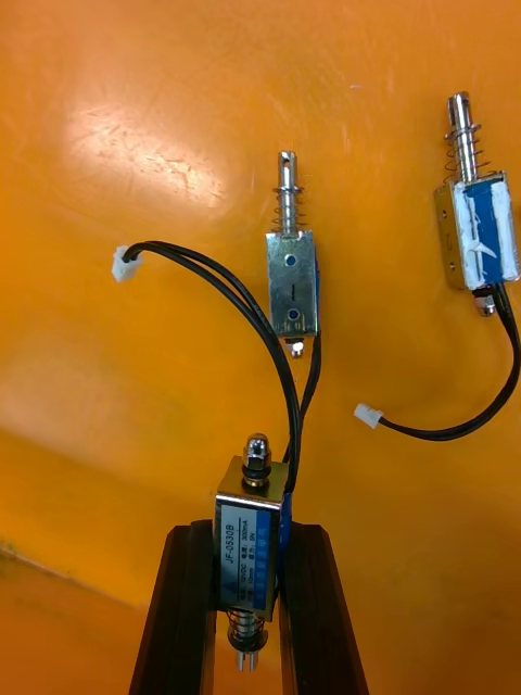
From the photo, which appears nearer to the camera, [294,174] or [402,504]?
[294,174]

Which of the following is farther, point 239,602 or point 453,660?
point 453,660

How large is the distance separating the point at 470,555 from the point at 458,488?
0.028 m

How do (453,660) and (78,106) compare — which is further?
(453,660)

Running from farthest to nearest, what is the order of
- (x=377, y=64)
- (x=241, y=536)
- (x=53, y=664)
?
(x=53, y=664), (x=377, y=64), (x=241, y=536)

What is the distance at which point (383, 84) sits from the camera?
12.2cm

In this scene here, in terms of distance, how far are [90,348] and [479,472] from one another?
0.460 feet

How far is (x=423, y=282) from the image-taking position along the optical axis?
0.133m

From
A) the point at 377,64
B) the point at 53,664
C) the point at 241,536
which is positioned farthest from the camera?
the point at 53,664

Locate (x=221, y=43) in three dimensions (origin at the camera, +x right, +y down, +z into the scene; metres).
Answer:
(-0.008, -0.085, 0.123)

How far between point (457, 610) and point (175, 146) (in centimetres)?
19.2

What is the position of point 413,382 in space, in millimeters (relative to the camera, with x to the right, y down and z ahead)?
(54, 15, 140)

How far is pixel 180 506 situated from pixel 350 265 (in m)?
0.105

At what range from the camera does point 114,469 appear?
0.156 metres

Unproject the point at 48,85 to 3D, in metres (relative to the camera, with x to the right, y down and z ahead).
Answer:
(-0.061, -0.076, 0.128)

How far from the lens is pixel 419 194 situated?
12.8cm

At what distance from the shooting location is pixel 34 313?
144 millimetres

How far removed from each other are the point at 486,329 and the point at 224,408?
3.52 inches

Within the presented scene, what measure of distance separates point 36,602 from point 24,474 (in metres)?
0.048

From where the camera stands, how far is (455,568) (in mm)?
155

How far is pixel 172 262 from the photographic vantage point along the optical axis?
0.137m

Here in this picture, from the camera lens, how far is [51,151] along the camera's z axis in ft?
0.434

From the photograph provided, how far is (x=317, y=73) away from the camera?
0.123 metres
